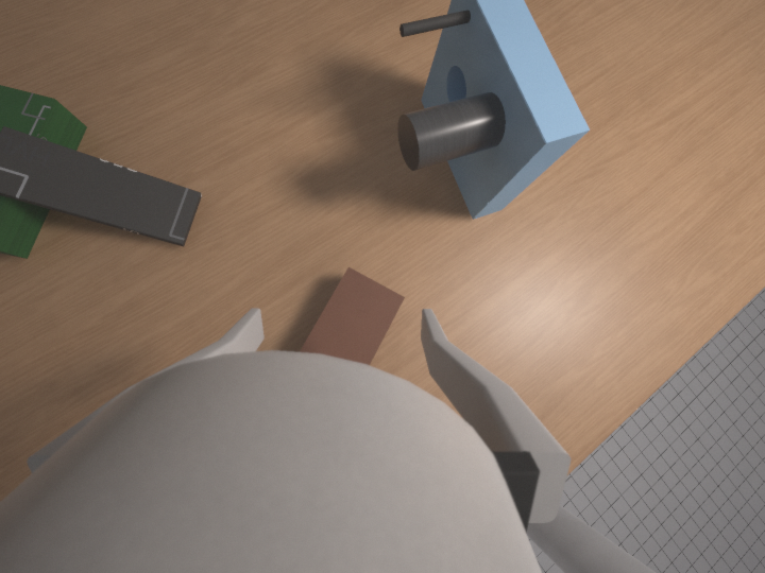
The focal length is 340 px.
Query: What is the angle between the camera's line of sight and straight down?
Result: 13°
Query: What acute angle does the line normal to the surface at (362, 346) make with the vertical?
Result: 0°
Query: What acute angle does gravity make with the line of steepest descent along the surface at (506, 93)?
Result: 0°
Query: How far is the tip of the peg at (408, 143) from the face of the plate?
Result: 5.5 centimeters
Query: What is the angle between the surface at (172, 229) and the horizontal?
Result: 17°
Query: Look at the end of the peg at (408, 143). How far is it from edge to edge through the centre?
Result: 3.1 centimeters
